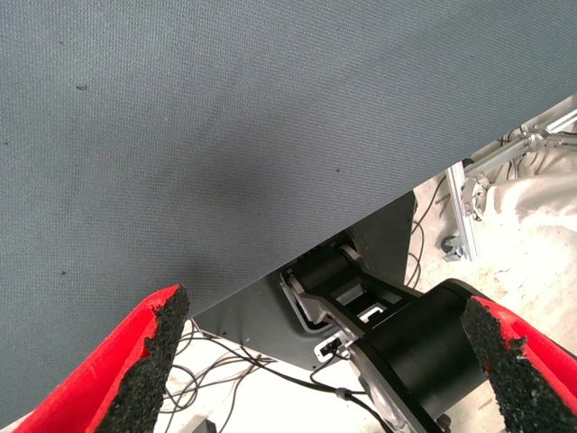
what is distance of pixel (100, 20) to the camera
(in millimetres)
Maybe 104 mm.
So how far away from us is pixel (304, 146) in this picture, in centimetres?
About 13.7 cm from the camera.
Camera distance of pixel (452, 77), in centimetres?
The camera is 15.1 cm from pixel (452, 77).
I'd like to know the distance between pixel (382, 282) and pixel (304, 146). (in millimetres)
Roughly 571 mm.
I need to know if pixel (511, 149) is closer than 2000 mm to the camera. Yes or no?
yes
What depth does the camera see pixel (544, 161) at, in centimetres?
116.4 cm.
